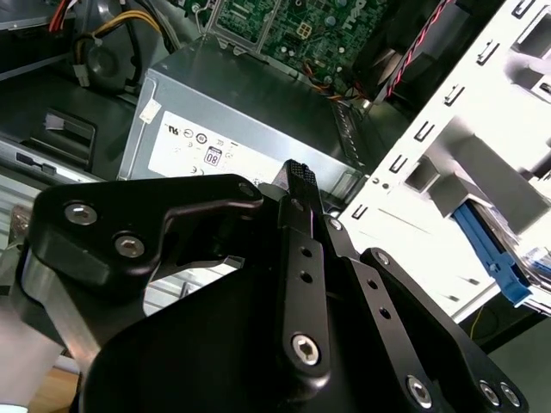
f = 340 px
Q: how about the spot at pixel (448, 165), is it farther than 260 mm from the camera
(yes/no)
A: Yes.
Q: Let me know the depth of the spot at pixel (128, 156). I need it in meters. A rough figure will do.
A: 0.21 m.
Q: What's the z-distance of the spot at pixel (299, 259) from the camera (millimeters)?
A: 89 mm.
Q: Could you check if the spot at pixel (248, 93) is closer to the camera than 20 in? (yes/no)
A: Yes.
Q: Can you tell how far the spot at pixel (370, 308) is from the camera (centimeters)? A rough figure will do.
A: 8 cm.
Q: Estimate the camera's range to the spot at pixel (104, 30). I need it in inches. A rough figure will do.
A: 10 in.
